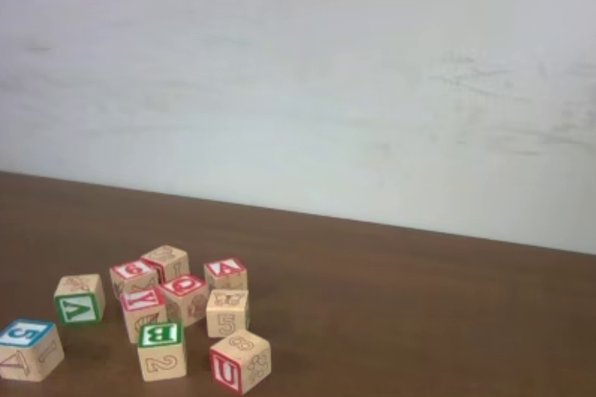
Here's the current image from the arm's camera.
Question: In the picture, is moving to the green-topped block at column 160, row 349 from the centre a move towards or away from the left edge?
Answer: towards

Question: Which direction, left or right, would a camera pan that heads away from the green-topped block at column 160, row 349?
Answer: right

